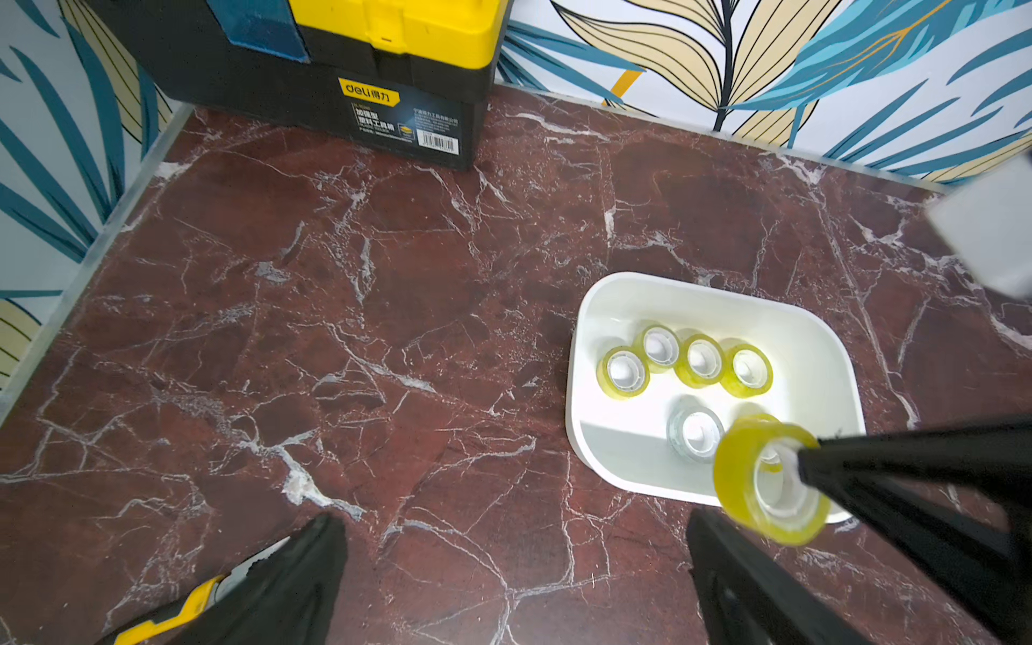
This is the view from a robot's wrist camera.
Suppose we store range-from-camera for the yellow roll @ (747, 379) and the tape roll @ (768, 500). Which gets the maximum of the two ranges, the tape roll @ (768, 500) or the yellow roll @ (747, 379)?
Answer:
the yellow roll
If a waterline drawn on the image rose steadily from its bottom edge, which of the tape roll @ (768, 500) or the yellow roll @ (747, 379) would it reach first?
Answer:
the tape roll
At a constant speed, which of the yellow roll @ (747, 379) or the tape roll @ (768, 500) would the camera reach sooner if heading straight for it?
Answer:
the tape roll
